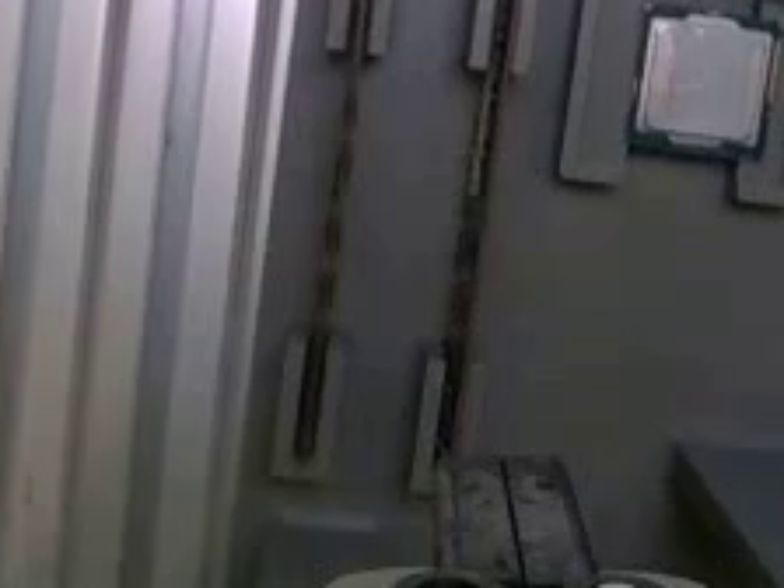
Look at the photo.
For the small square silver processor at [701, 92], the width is 1.3 in.
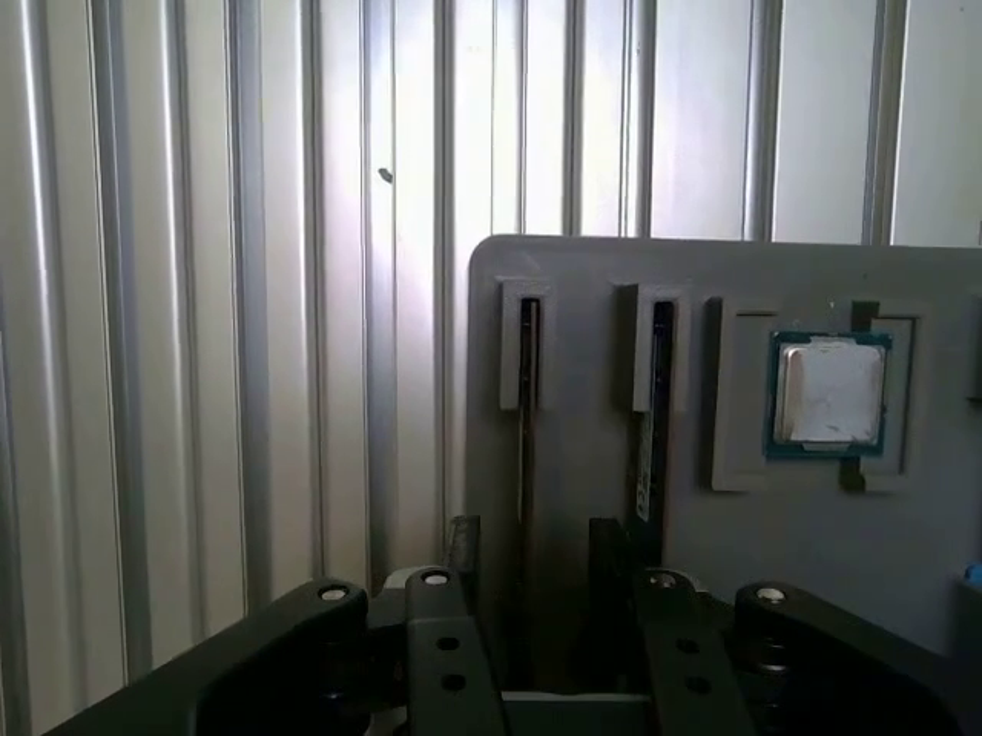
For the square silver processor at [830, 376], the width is 1.3 in.
